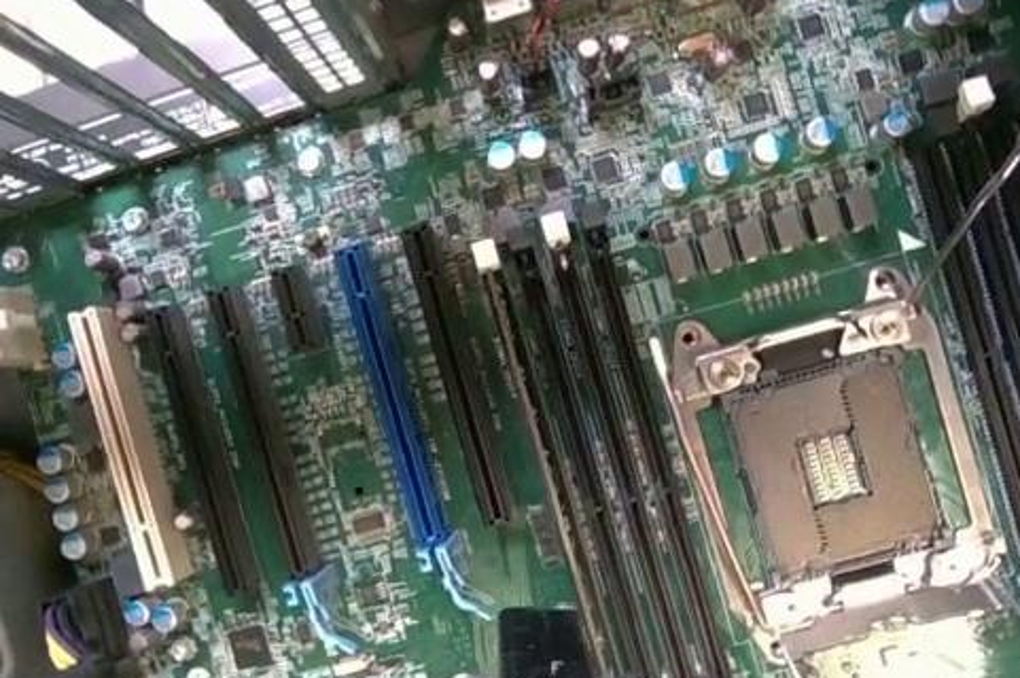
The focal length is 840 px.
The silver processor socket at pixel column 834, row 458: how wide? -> My estimate is 2.9 inches.
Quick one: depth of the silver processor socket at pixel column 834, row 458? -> 9.4 inches.
